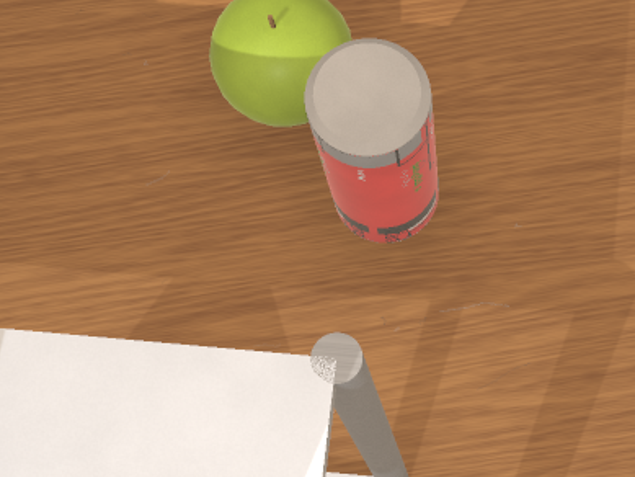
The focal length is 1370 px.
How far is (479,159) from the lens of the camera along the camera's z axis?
0.700 metres

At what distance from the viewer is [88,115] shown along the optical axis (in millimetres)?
730

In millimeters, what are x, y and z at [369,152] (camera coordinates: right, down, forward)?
(22, -35, 568)

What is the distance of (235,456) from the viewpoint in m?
0.383

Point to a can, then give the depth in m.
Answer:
[376, 138], 0.566 m

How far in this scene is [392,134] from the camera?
1.857ft

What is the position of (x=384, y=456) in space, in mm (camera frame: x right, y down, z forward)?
(26, 84, 534)

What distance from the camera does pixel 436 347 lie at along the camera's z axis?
674mm

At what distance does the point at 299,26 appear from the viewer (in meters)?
0.661

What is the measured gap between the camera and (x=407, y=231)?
67.7 cm

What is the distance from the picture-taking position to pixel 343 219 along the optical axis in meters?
0.685
